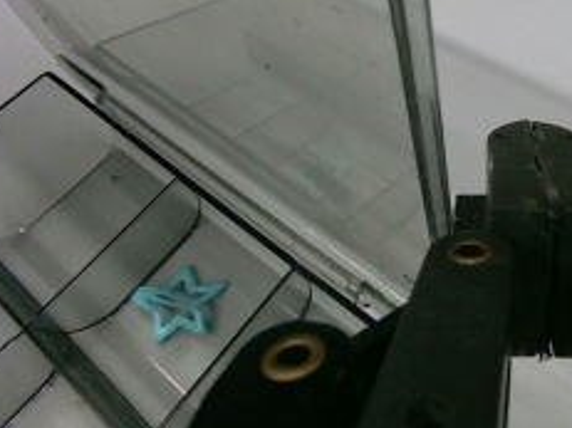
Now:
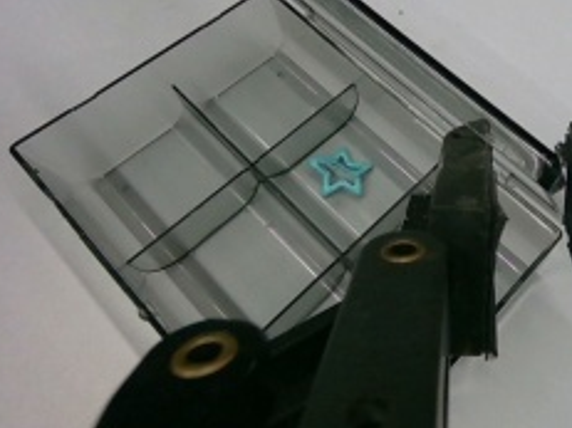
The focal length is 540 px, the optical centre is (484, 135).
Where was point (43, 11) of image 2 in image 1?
out of view
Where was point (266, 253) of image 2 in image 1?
out of view
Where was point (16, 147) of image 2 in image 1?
out of view
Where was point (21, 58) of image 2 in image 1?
out of view
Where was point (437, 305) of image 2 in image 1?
on the gripper
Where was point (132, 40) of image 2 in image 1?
out of view
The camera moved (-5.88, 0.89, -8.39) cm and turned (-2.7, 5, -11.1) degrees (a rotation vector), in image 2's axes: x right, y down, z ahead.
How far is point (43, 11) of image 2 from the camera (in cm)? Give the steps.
Match in image 1: out of view, so can't triangulate
Estimated depth: about 29.6 cm
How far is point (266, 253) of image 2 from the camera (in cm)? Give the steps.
Match in image 1: out of view, so can't triangulate
Estimated depth: about 23.9 cm
